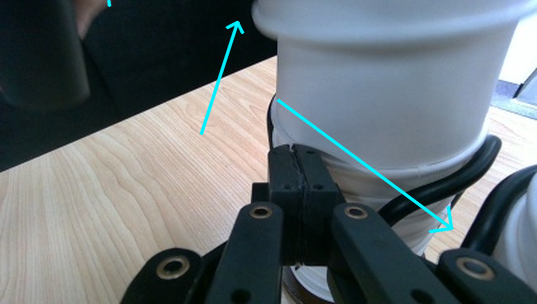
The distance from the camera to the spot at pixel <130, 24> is 95.5 centimetres.
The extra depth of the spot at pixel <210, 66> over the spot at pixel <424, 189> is 109.4 centimetres.
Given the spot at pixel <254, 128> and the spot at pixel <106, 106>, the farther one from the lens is the spot at pixel <106, 106>.
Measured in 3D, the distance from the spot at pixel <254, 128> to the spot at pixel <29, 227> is 24.2 centimetres.
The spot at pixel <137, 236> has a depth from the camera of 23.6 centimetres.
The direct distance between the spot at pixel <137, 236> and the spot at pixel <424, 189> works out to 22.9 centimetres.
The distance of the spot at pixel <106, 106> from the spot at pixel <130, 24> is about 31.6 centimetres.
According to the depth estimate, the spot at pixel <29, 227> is 25.4 centimetres from the camera.
